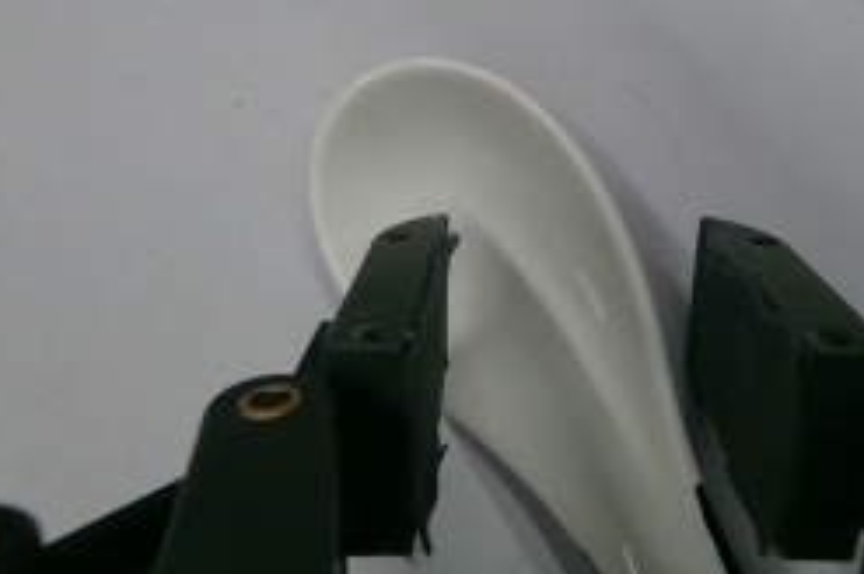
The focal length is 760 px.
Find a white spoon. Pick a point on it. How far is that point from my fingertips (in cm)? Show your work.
Where the fingertips would meet: pixel (555, 265), depth ≈ 11.2 cm
White spoon: pixel (438, 141), depth ≈ 11.1 cm
Ahead = object depth - fingertip depth = 11.1 - 11.2 = -0.1 cm
Right of the fingertips ≈ -1.7 cm
Down from the fingertips ≈ -1.8 cm
Total distance = √(ahead² + right² + down²) = √((-0.1)² + (-1.7)² + (-1.8)²) = 2.5 cm
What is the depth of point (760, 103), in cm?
12.3
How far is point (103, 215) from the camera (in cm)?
13.1
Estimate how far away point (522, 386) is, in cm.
9.2
